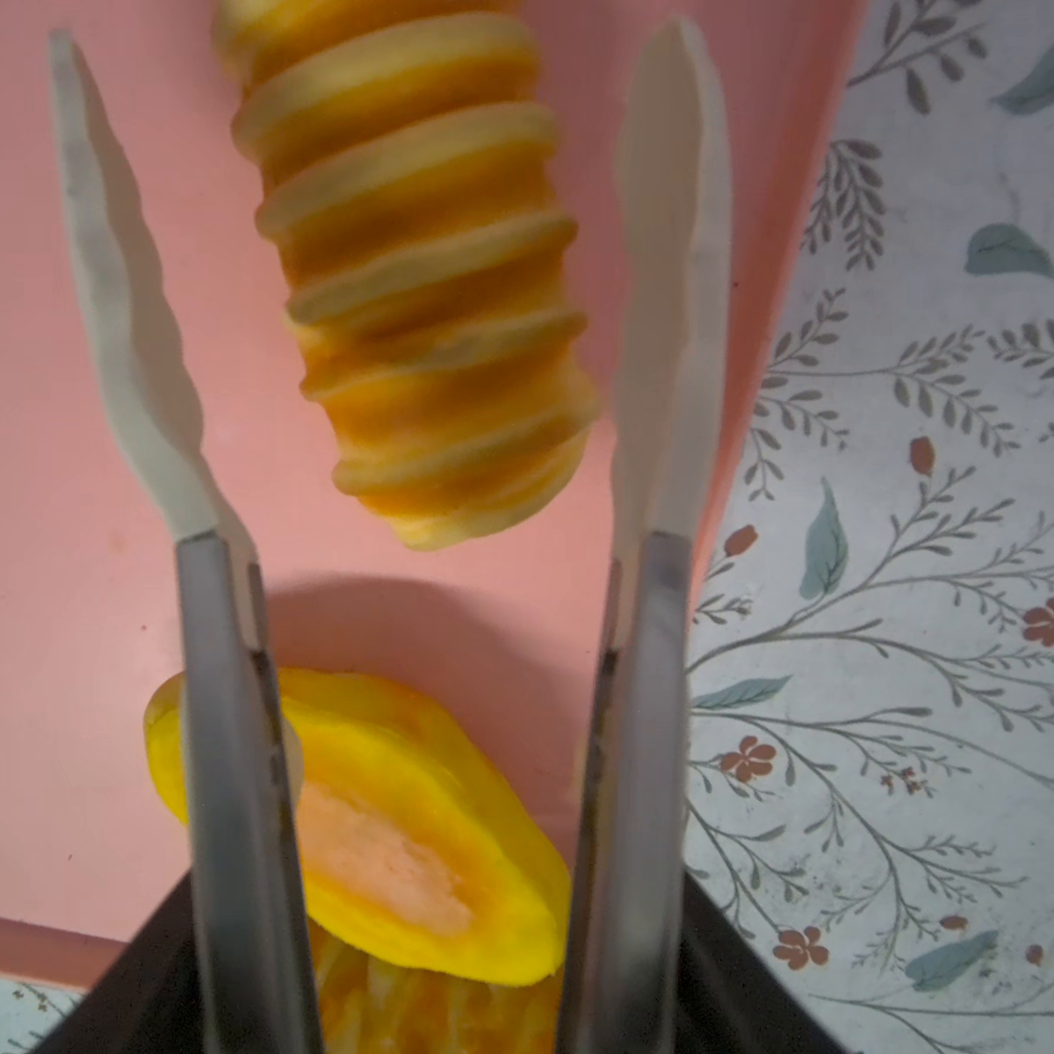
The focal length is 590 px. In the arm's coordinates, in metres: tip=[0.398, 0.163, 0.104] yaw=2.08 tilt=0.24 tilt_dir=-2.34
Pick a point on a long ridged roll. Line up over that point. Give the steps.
Long ridged roll: at (395, 129)
Spot straight below the gripper: (452, 625)
Gap right in the picture ≈ -0.008 m
Gap up in the picture ≈ 0.107 m
Picture right, in the arm's axes = (cos(yaw), sin(yaw)) = (cos(2.08), sin(2.08)) = (-0.487, 0.873)
Picture up, in the arm's axes = (-sin(yaw), cos(yaw)) = (-0.873, -0.487)
Move = gap right × picture right + gap up × picture up = -0.008 × (-0.487, 0.873) + 0.107 × (-0.873, -0.487) = (-0.090, -0.059) m
Goal = tip + move = (0.398, 0.163) + (-0.090, -0.059) = (0.308, 0.104) m
Length of the move = √((-0.090)² + (-0.059)²) = 0.108 m
Already lined up (within 0.02 m)? 0.108 ≥ 0.02, so no
